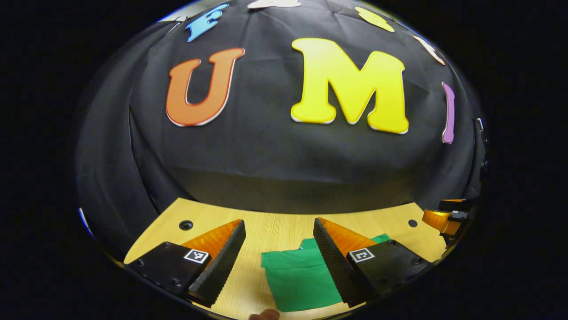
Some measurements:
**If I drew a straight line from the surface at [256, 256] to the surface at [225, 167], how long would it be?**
11.6 inches.

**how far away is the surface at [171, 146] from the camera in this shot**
15.0 inches.

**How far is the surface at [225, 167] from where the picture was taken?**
15.4 inches.

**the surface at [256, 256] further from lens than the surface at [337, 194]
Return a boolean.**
False

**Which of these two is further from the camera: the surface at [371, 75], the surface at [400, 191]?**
The surface at [400, 191].

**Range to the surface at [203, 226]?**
13.7 inches.

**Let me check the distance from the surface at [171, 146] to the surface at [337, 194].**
23.0 inches.

